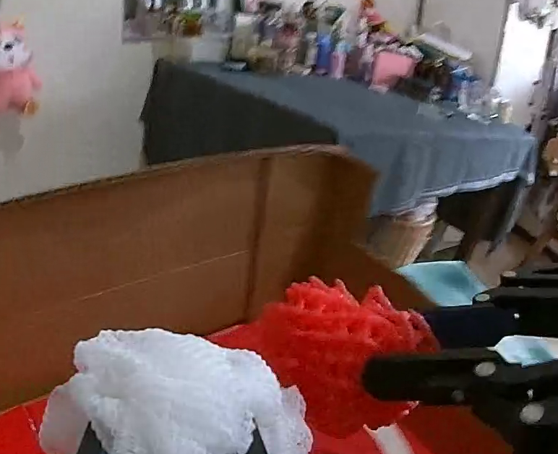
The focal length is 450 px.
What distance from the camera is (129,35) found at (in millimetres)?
1084

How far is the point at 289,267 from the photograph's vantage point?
0.335 m

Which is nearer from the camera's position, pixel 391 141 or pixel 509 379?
pixel 509 379

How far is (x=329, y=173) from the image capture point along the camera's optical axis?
31.3cm

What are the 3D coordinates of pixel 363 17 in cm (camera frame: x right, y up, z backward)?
(34.6, 77.7, -150.6)

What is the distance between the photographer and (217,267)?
11.26 inches

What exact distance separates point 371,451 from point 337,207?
0.171m

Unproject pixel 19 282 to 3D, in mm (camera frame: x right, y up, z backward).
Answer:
(-128, -24, -192)

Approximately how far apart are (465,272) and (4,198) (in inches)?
43.69

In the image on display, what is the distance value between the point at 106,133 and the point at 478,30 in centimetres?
148.5

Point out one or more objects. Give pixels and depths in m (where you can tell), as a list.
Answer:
- red foam net sleeve (337, 358)
- open cardboard box (54, 278): 0.207 m
- white mesh bath pouf (178, 437)

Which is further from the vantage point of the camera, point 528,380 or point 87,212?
point 87,212

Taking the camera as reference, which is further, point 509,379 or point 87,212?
point 87,212

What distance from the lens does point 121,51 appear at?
3.585ft

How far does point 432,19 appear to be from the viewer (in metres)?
1.725

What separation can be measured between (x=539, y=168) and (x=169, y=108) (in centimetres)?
168.9

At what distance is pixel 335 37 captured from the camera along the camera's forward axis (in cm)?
132.3

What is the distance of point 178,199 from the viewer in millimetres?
240
